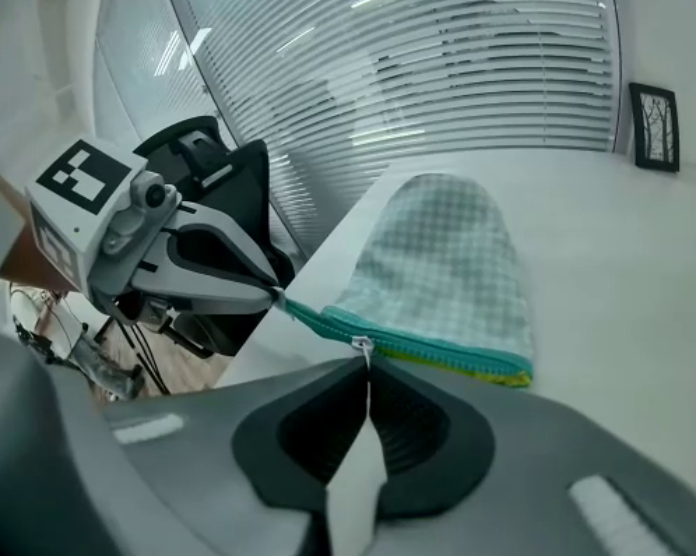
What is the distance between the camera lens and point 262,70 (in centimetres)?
43.2

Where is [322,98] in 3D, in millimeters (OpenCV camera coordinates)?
(-81, -473, 445)

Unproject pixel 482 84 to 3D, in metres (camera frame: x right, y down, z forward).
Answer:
(0.265, -0.383, 0.265)

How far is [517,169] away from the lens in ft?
0.862

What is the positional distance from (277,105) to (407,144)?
16.77 inches

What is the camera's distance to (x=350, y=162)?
56.2cm

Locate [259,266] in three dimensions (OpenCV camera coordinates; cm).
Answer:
(-7.0, -0.8, 16.3)

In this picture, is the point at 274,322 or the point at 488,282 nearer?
the point at 488,282

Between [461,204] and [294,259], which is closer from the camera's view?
[461,204]

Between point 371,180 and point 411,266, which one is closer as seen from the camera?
point 411,266

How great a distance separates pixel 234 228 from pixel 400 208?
0.152 meters

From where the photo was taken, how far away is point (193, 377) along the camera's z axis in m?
1.397

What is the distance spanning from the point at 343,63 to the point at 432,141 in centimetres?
29.3

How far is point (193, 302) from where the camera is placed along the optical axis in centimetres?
13.1

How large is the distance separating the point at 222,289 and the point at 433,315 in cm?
15.2

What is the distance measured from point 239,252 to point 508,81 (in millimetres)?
539

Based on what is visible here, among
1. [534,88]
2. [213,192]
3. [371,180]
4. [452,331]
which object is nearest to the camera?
[452,331]

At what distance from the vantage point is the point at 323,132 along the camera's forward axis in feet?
1.718

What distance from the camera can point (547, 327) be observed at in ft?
0.379

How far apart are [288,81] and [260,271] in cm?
61.2

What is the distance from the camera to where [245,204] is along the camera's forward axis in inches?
25.00

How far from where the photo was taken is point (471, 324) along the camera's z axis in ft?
0.436

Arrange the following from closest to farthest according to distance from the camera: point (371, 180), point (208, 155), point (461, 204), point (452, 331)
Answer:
point (452, 331) → point (461, 204) → point (208, 155) → point (371, 180)
